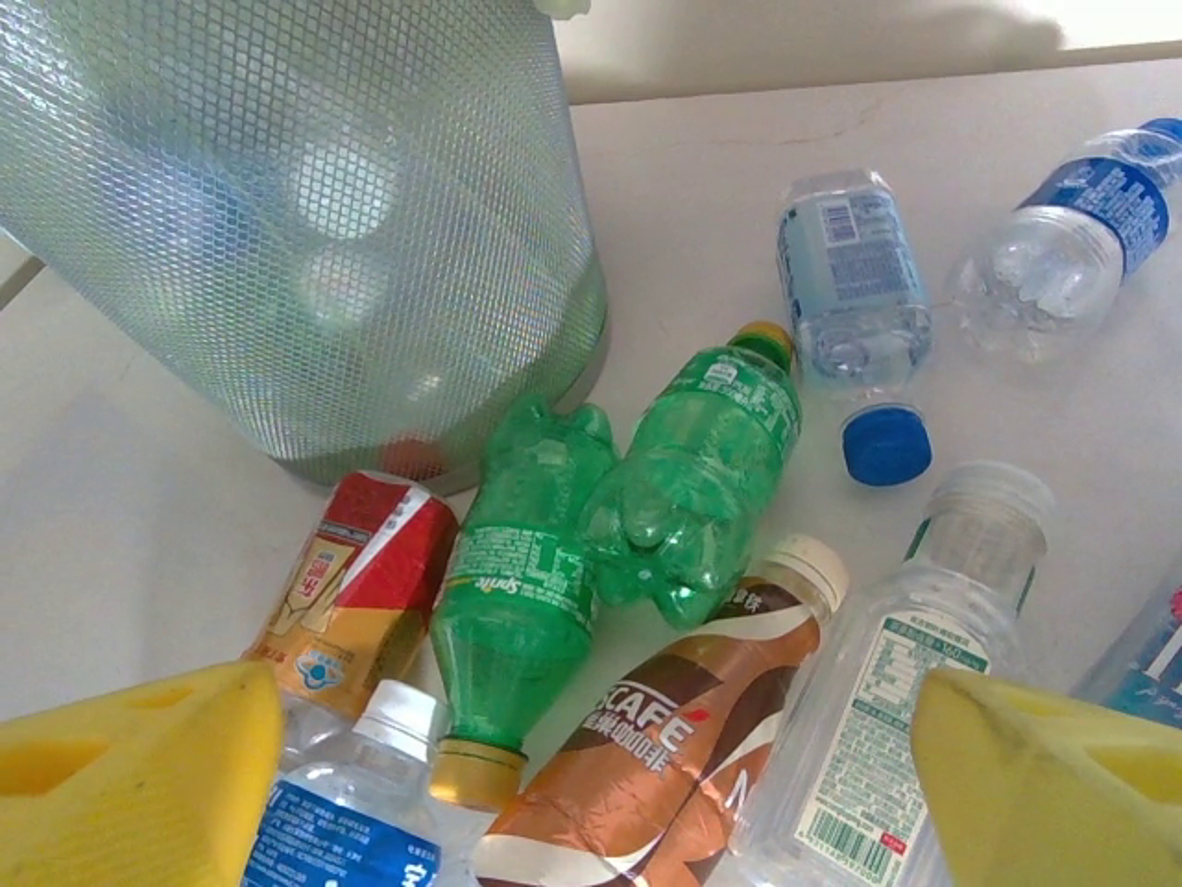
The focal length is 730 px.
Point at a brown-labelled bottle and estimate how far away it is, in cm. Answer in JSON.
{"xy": [647, 758], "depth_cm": 21.1}
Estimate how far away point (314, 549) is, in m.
0.287
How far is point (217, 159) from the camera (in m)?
0.208
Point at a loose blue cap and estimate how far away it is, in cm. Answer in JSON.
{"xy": [881, 444], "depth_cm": 28.3}
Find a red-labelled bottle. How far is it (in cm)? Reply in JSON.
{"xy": [361, 583], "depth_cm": 27.6}
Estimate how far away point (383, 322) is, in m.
0.270
